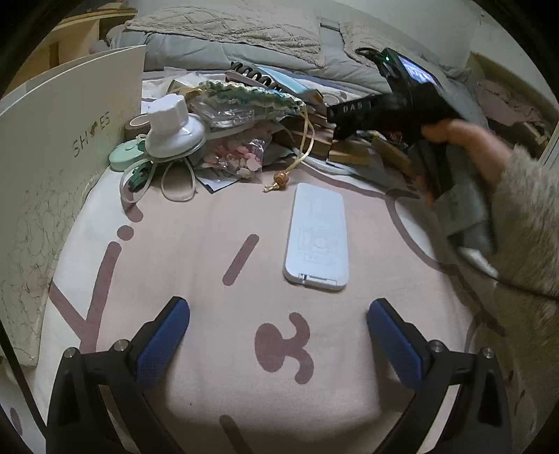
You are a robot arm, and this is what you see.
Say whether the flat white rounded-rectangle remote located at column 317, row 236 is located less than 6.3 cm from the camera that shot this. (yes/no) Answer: no
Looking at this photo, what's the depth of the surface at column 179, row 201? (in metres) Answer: Approximately 0.141 m.
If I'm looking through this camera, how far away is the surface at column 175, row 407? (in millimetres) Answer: About 67 mm.
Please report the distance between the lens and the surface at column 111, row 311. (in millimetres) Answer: I'd say 85 mm.
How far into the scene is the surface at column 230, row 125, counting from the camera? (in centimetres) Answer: The depth is 14.1 cm.
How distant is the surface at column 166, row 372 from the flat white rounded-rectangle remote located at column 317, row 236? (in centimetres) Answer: Estimated: 11.7 cm.
